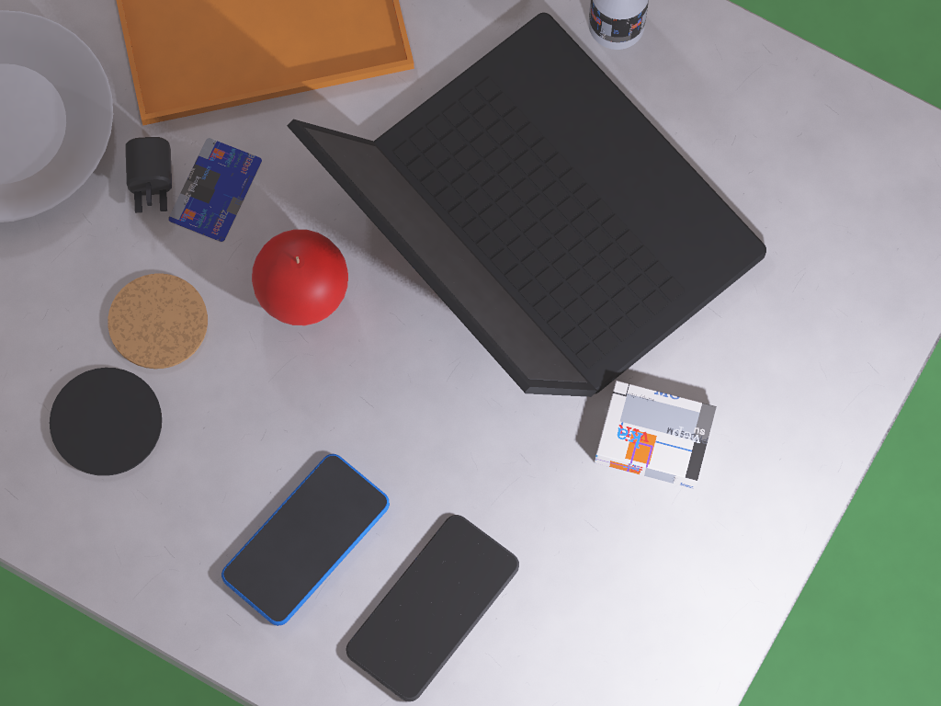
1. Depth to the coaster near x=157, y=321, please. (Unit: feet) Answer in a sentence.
The distance between the lens and the coaster near x=157, y=321 is 8.2 feet.
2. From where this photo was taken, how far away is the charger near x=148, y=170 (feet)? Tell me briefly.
The charger near x=148, y=170 sits 8.3 feet from the camera.
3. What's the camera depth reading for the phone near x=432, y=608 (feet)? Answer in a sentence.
From the viewpoint of this photo, the phone near x=432, y=608 is 8.0 feet away.
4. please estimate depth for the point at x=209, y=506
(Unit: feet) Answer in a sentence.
The camera is separated from the point at x=209, y=506 by 8.1 feet.
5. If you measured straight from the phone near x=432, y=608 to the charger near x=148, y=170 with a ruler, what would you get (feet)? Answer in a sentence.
The 3D distance between the phone near x=432, y=608 and the charger near x=148, y=170 comes to 1.5 feet.
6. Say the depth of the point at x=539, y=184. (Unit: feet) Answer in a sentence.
From the lens, the point at x=539, y=184 is about 8.4 feet away.
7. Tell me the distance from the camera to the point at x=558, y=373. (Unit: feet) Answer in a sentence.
From the viewpoint of this photo, the point at x=558, y=373 is 7.9 feet away.
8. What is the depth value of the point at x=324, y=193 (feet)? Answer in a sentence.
In this image, the depth of the point at x=324, y=193 is roughly 8.4 feet.
